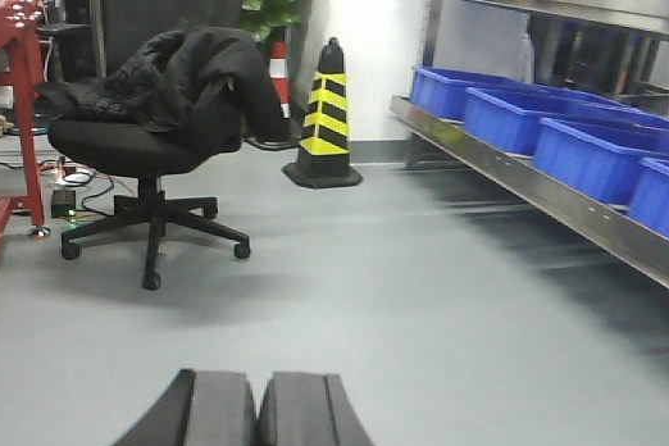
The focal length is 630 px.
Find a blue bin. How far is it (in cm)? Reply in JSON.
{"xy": [651, 198], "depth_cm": 174.9}
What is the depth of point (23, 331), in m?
1.748
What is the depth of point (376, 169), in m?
3.351
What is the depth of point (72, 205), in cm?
252.5
